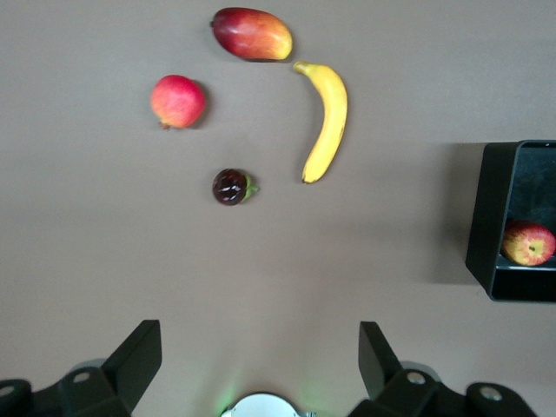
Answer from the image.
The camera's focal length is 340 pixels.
Prompt: Horizontal alignment with the plain red round fruit seen at [176, 97] requires moving which way, left or right?
Response: Left.

Prompt: For the banana, what's the left/right correction for the gripper in meters?
Response: Right: 0.080 metres.

Prompt: left shift needed to align gripper with the small dark fruit seen at [234, 187]?
Response: Yes.

